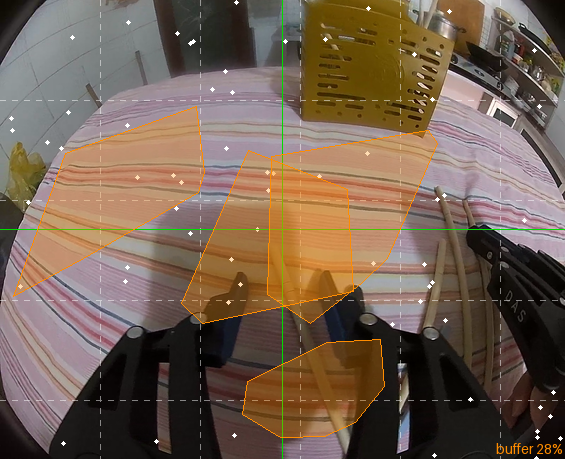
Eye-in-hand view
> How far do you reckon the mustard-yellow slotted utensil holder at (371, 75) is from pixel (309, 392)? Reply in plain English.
Somewhere around 25.2 centimeters.
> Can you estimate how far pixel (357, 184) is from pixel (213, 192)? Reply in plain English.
I'd say 11.0 centimeters.
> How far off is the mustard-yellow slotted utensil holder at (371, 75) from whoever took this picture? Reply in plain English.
Depth: 16.0 centimeters.
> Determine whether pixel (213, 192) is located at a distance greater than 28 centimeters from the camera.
no
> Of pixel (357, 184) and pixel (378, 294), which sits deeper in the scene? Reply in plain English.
Pixel (357, 184) is more distant.
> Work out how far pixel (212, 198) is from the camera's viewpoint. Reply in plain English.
About 15.5 centimeters from the camera.
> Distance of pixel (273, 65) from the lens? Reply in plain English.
About 117.1 centimeters from the camera.
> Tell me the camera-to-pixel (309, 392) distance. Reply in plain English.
The depth is 8.7 centimeters.
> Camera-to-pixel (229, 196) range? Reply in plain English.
15.6 centimeters, roughly.
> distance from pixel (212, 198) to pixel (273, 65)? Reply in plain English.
Around 145.7 centimeters.
